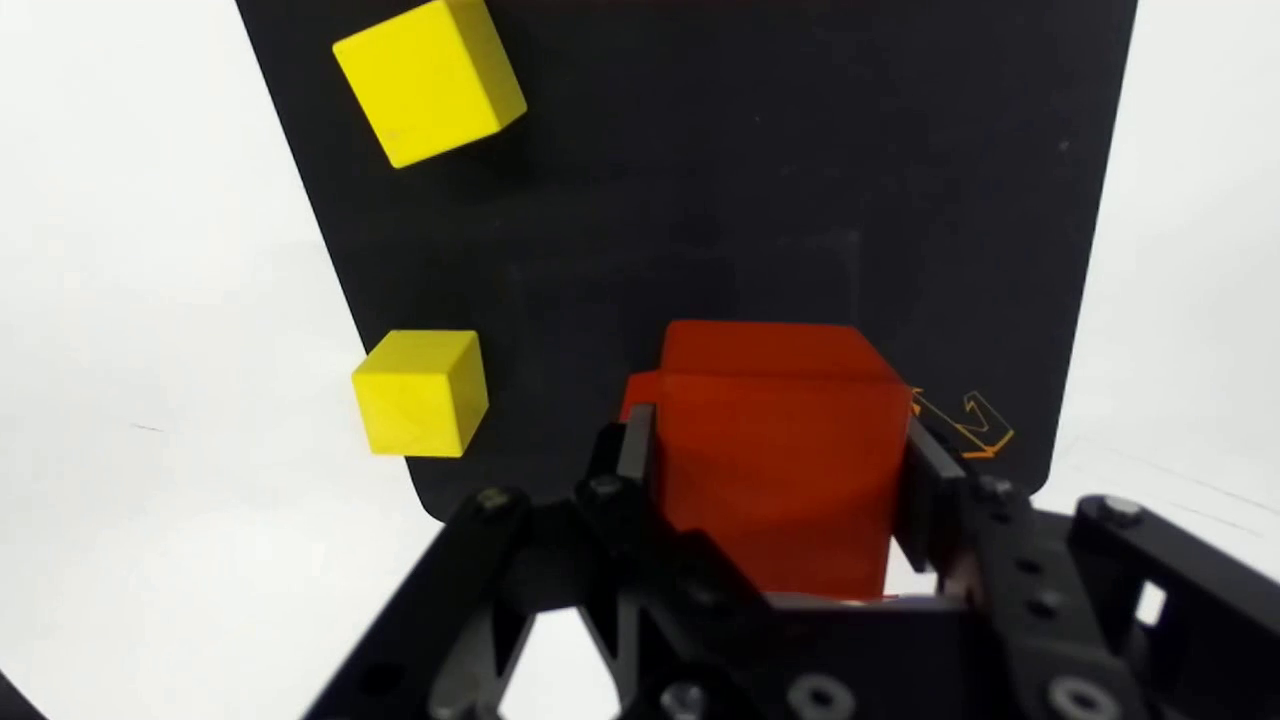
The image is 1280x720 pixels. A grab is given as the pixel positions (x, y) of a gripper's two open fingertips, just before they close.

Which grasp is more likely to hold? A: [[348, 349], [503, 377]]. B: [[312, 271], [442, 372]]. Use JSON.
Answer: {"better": "A", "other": "finger_hits_object"}

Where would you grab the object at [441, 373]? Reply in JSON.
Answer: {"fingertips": [[364, 339], [489, 430]]}

